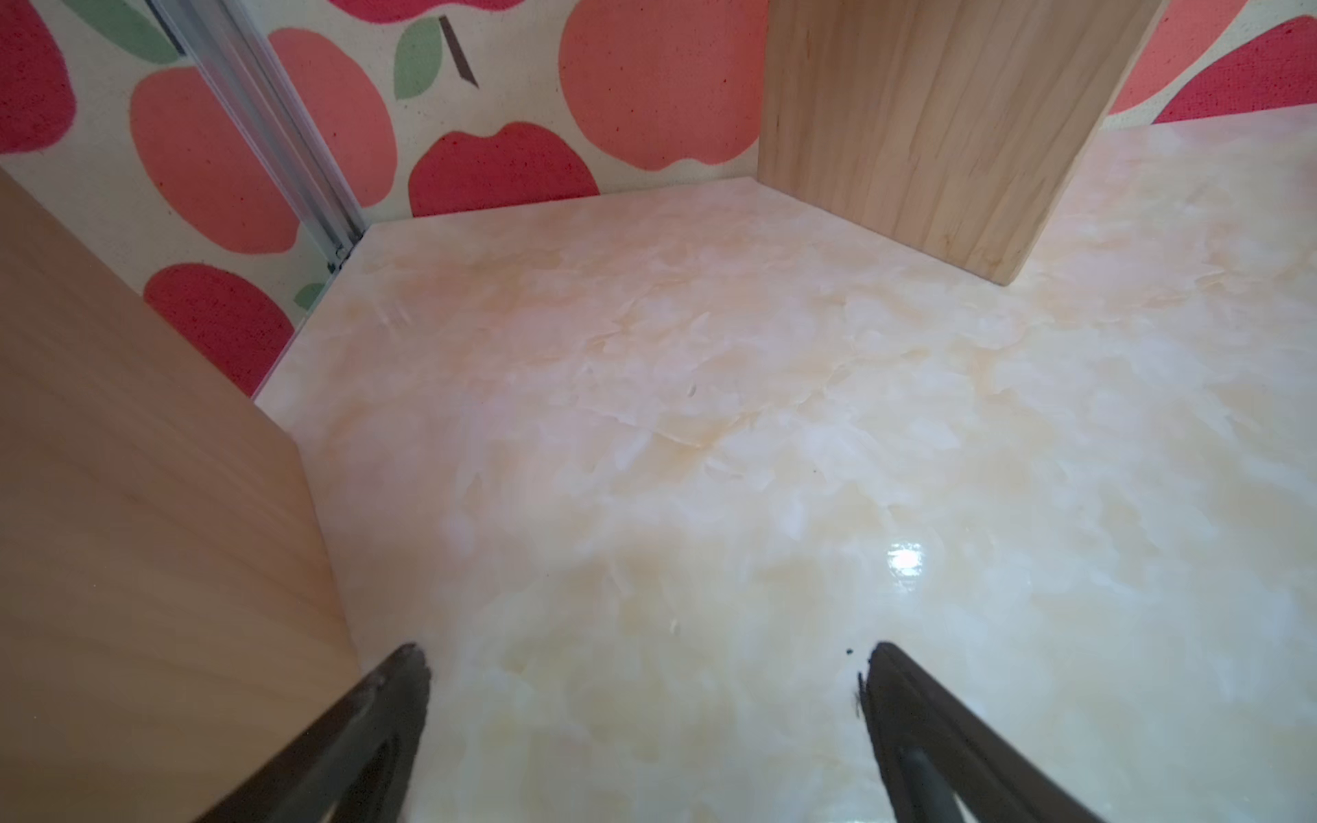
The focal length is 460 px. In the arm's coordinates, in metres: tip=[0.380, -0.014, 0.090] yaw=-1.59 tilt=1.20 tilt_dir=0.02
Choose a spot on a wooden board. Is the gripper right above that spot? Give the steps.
Wooden board: pixel (927, 120)
Spot straight below the gripper: (678, 732)
Error right in the picture ≈ 0.160 m
Error up in the picture ≈ 0.262 m
Picture right, in the arm's axes = (cos(yaw), sin(yaw)) = (cos(-1.59), sin(-1.59)) = (-0.019, -1.000)
Picture up, in the arm's axes = (-sin(yaw), cos(yaw)) = (1.000, -0.019)
Move = error right · picture right + error up · picture up = 0.160 · (-0.019, -1.000) + 0.262 · (1.000, -0.019) = (0.259, -0.165) m
Goal = tip + move = (0.380, -0.014) + (0.259, -0.165) = (0.639, -0.179) m
Distance to move = √(0.259² + (-0.165)²) = 0.307 m
Lined up (within 0.02 m)? 0.307 ≥ 0.02, so no
